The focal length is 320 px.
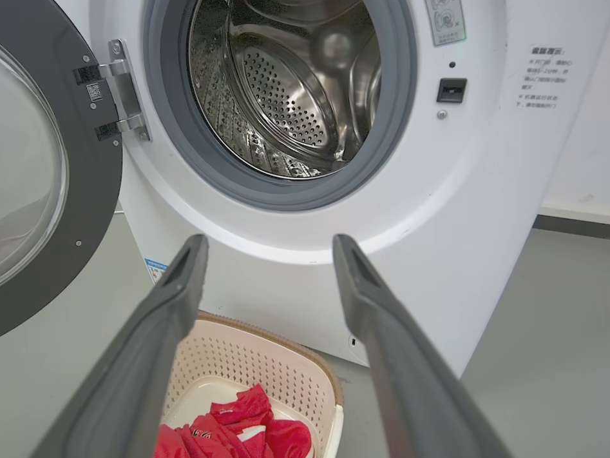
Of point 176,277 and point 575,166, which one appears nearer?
point 176,277

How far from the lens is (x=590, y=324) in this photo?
0.684 m

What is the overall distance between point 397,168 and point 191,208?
33.0cm

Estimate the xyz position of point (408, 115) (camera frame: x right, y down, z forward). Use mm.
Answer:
(104, -116, 339)

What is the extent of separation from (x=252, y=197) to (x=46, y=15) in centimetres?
32.8

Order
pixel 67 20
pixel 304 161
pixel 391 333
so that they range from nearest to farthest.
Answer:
pixel 391 333
pixel 67 20
pixel 304 161

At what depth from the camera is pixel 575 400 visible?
562 millimetres

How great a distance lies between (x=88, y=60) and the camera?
37.0cm

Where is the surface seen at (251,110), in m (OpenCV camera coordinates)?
(-0.134, -0.293, 0.777)

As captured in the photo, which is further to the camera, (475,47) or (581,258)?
(581,258)

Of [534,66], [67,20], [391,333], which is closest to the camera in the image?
[391,333]

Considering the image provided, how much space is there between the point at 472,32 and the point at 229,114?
0.544m

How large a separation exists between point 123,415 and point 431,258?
392mm

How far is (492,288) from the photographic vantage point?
1.307 feet

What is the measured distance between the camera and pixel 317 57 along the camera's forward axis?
68.7 cm

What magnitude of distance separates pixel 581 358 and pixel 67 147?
910mm

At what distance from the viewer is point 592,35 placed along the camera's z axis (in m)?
0.246

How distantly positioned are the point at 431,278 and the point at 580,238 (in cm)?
74.1

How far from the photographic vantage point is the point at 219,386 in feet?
1.843

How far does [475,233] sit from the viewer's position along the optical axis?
0.367 metres

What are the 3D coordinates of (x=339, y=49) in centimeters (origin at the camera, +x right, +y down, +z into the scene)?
(7.1, -37.5, 67.6)

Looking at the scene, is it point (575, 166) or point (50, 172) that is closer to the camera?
point (50, 172)

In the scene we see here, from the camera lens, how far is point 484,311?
42.2 cm
